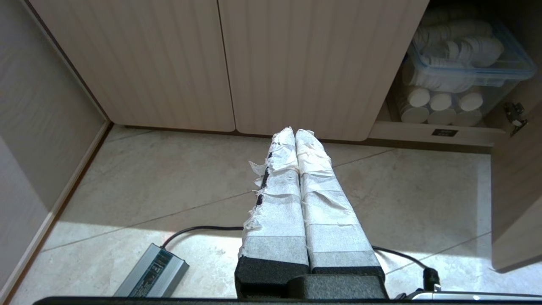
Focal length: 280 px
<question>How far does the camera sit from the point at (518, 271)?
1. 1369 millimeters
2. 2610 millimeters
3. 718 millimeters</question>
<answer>3</answer>
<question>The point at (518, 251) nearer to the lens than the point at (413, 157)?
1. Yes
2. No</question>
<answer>1</answer>
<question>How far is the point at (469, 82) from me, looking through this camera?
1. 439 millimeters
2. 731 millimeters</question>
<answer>2</answer>
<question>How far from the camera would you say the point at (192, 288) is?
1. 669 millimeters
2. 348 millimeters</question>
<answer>1</answer>
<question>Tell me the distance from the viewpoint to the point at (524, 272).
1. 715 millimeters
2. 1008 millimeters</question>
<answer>1</answer>
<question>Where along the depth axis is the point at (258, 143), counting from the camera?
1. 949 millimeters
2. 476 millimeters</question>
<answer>1</answer>
